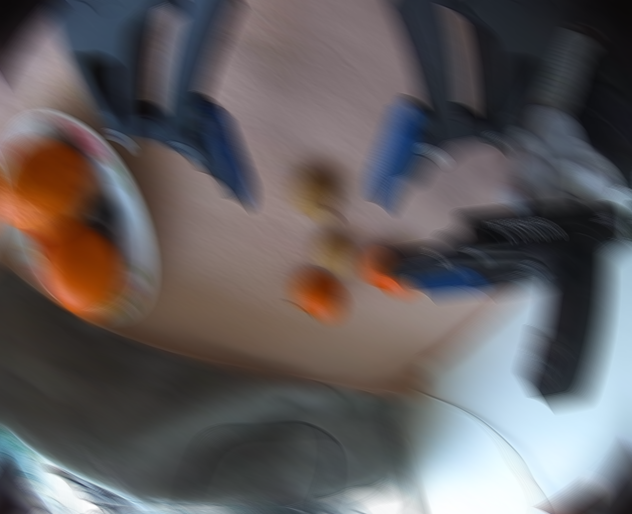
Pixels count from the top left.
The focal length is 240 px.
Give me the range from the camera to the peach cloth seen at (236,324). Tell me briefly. Somewhere near 22.5 cm.
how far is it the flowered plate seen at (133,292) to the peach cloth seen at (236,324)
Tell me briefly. Looks like 10.6 cm.
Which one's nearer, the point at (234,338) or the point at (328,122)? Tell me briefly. It looks like the point at (328,122) is nearer.
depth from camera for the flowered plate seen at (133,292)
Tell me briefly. It's 14.9 cm away.
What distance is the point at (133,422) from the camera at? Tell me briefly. Close to 13.5 cm.
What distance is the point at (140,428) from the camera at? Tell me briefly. 13.6 cm.
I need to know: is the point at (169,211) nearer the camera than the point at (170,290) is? Yes.
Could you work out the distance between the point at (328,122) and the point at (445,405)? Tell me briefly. 42.6 cm
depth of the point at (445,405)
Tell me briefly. About 31.4 cm from the camera.
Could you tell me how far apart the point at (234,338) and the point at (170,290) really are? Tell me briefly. I'd say 8.7 cm.
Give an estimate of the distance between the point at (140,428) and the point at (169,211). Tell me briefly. About 18.9 cm.
